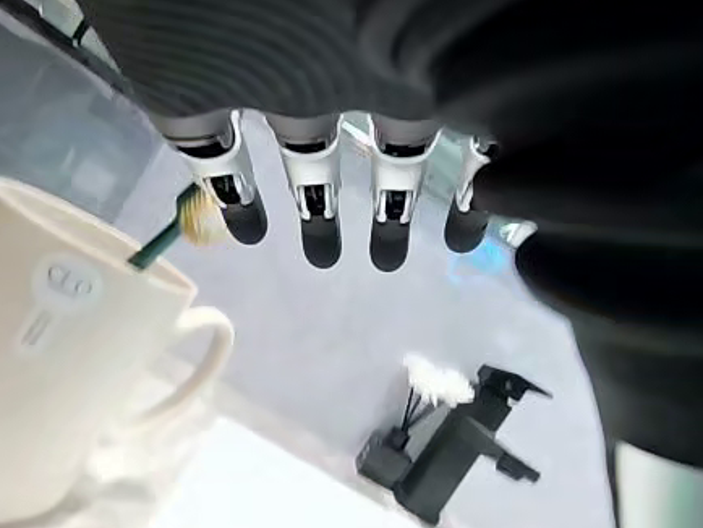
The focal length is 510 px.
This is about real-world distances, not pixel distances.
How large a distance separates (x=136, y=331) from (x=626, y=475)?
191 mm

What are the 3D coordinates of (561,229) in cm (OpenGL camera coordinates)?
(2.7, 0.4, -6.4)

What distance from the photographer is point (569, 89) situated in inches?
2.22

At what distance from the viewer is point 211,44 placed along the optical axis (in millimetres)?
81

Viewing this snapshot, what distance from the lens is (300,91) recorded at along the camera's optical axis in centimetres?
8.7

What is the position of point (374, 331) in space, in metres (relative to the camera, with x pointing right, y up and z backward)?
(0.028, -0.081, -0.592)

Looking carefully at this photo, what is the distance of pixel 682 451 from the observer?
67mm

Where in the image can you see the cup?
(7, 366)

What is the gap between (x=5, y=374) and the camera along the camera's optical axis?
19.0 centimetres

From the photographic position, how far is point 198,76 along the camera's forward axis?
89mm

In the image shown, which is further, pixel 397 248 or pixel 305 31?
pixel 397 248

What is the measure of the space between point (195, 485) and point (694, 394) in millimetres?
287

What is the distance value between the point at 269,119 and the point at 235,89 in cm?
2.2

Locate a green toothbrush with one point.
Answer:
(182, 222)

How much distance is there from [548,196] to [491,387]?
19.71 inches

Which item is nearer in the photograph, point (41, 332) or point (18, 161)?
point (41, 332)

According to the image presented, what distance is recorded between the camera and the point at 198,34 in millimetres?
79

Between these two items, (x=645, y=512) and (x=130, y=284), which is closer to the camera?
(x=645, y=512)

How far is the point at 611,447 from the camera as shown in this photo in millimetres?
80
